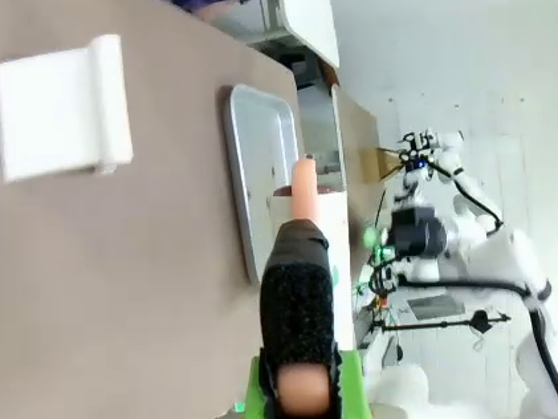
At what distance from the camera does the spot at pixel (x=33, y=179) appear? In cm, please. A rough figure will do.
39 centimeters
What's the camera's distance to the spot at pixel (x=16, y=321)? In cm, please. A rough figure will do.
35 centimeters
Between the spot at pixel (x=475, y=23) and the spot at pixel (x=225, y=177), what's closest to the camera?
the spot at pixel (x=225, y=177)
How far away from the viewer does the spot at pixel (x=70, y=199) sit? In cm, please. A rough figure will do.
43 centimeters
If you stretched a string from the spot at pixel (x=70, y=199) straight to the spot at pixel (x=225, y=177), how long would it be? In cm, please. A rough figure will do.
35 centimeters
